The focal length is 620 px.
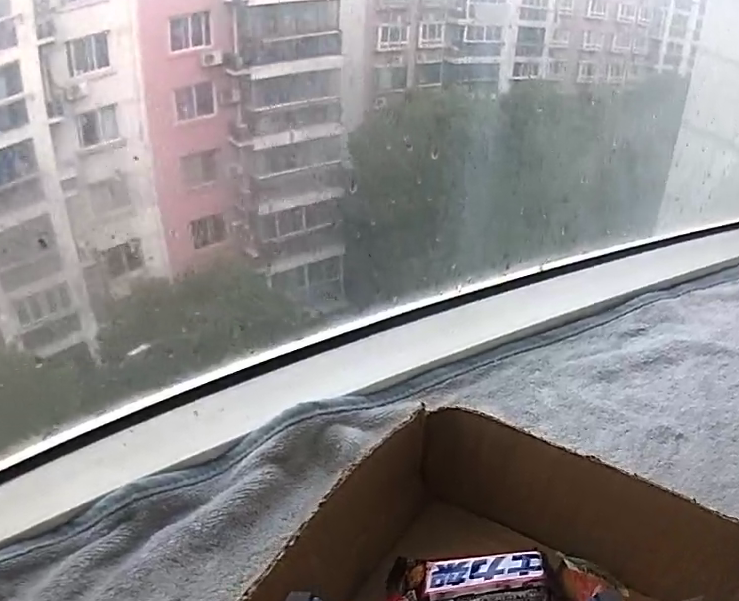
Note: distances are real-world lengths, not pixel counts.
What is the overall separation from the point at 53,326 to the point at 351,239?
0.178 m

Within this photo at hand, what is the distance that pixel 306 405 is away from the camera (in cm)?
34.3

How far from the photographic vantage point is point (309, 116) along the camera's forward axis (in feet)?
1.049

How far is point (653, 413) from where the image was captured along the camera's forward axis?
14.35 inches

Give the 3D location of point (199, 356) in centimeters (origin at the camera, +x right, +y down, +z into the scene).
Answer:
(-10.0, 2.9, 35.2)

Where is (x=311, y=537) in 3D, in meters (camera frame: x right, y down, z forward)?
(-0.025, 0.092, 0.230)

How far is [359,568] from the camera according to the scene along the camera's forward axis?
26.0 centimetres

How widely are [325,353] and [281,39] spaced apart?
0.195 m

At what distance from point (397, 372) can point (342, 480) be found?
0.485 ft

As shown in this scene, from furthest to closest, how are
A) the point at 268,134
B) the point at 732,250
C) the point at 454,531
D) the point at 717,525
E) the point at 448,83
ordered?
the point at 732,250, the point at 448,83, the point at 268,134, the point at 454,531, the point at 717,525

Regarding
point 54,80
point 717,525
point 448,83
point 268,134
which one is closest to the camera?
point 717,525

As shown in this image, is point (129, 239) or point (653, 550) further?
point (129, 239)

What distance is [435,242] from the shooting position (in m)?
0.404

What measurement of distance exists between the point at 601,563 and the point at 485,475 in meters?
0.073

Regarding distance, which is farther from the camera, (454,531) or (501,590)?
(454,531)

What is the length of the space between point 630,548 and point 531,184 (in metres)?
0.261

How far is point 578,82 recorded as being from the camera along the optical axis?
0.394 meters

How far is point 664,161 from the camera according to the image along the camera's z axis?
18.92 inches

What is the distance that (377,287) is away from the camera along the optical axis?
39.8 centimetres

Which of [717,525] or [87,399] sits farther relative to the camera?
[87,399]

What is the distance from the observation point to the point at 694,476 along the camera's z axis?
317 millimetres

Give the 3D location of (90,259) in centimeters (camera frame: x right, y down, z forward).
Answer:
(-14.2, -2.7, 29.3)

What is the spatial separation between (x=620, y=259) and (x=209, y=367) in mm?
349
